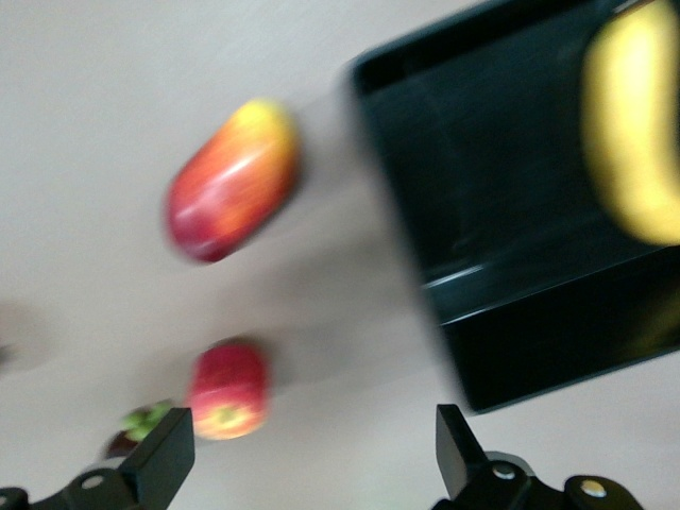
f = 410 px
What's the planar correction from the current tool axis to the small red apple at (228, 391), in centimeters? Left by 7.4 cm; down by 4.7 cm.
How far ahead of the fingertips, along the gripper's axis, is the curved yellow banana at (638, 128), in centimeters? Approximately 11.8 cm.
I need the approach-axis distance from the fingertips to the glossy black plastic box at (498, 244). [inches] Approximately 7.1 in.
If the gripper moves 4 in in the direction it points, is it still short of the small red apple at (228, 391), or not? Yep.
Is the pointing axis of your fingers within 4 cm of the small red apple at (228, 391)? Nope.
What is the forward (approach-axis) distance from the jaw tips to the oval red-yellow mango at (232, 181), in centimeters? Approximately 10.1 cm.
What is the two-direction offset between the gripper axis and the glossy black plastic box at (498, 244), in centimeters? Right by 13.8 cm; up by 5.9 cm.
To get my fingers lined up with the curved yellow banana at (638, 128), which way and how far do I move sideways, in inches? Right by 8.1 in.
